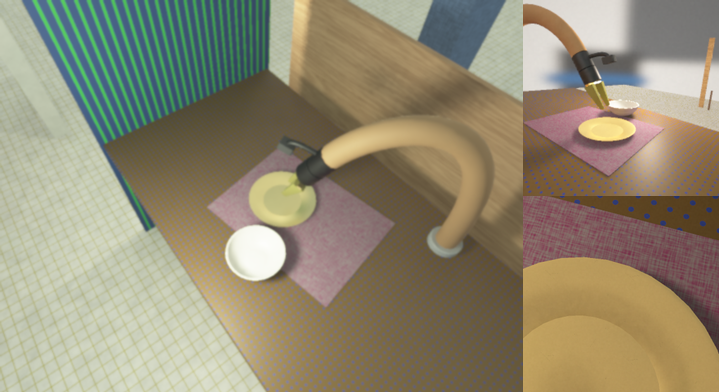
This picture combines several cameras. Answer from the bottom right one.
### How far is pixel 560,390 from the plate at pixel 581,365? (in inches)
1.0 inches

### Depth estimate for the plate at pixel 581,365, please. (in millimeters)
231 millimeters

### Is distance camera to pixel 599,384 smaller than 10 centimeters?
Nope

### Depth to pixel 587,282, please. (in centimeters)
24.3 centimeters

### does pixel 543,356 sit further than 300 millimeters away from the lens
Nope

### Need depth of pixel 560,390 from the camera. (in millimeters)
223 millimeters

